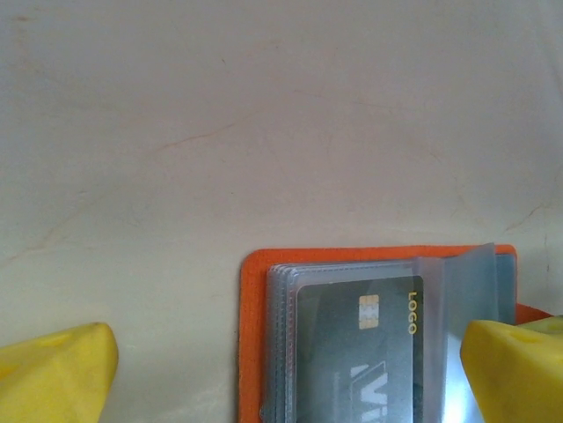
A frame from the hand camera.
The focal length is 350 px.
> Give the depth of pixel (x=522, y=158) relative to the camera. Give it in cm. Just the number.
18.1
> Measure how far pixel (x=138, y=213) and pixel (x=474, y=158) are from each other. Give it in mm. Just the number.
150
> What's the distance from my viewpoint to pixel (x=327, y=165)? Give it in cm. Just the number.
12.5
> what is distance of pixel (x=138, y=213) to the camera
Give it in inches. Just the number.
3.8
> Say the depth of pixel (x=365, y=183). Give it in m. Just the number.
0.133
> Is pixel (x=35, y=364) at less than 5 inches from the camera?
yes
